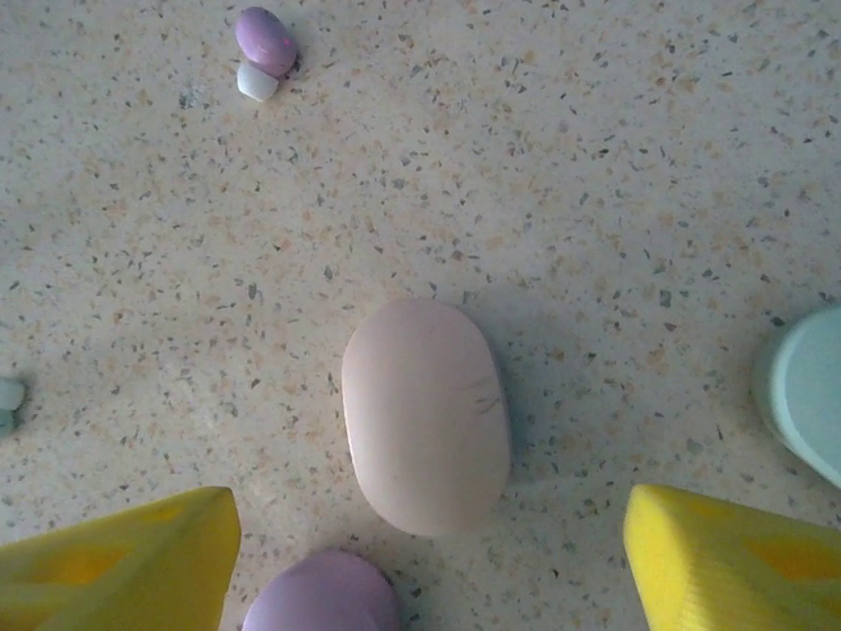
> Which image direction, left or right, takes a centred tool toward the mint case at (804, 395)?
right
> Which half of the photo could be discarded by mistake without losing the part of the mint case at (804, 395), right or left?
left
